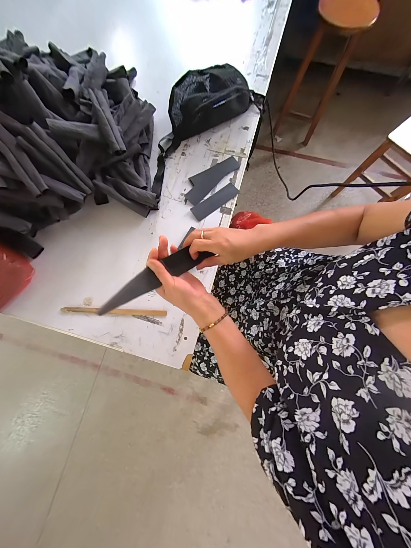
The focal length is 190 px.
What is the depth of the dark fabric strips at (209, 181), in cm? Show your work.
Edge pixels: (185, 199), (234, 157)
Physical span ≈ 18.8 cm
Apparent span = √((234 - 185)² + (199 - 157)²) = 65 px
Depth = focal length × physical span / apparent span = 190 × 18.8 / 65 = 55.0 cm
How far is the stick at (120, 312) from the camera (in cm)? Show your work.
Edge pixels: (60, 308), (166, 314)
Physical span ≈ 27.1 cm
Apparent span = √((166 - 60)² + (314 - 308)²) = 106 px
Depth = focal length × physical span / apparent span = 190 × 27.1 / 106 = 48.6 cm
